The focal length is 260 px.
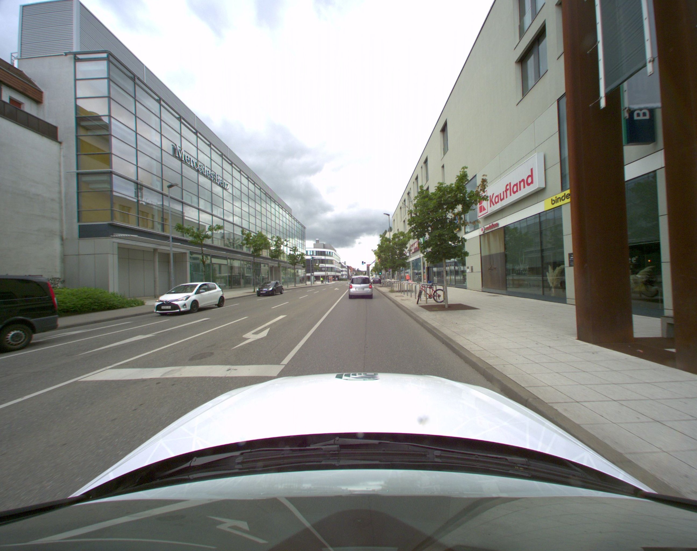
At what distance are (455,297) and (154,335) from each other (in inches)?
546

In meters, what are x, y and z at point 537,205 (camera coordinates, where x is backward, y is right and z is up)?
(-11.87, 8.37, 3.06)

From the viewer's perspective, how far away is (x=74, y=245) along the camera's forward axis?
17.3 m

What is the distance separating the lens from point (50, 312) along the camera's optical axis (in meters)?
7.15

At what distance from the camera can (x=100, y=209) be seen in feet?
65.5

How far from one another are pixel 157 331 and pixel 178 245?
16041 millimetres

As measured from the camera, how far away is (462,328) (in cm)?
685

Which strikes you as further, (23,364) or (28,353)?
(28,353)

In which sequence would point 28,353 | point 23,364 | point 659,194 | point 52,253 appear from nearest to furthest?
point 659,194, point 23,364, point 28,353, point 52,253

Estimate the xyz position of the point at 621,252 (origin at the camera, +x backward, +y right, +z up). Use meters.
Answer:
(-4.96, 5.09, 0.41)

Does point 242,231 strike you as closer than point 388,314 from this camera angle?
No

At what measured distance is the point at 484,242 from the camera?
56.5ft

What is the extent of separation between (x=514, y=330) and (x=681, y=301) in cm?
294

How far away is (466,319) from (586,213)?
13.5ft

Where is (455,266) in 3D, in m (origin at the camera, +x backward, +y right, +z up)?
(-22.82, 8.95, 0.67)

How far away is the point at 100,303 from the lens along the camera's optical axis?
14.2m

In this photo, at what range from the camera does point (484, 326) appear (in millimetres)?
6849

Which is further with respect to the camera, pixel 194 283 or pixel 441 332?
pixel 194 283

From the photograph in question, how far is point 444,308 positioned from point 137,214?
2206 centimetres

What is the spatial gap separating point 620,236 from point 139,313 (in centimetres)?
1883

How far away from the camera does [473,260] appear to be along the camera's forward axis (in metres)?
19.0

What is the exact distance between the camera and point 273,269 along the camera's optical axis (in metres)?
50.2

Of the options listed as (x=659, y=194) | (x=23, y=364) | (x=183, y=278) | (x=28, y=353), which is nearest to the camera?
(x=659, y=194)
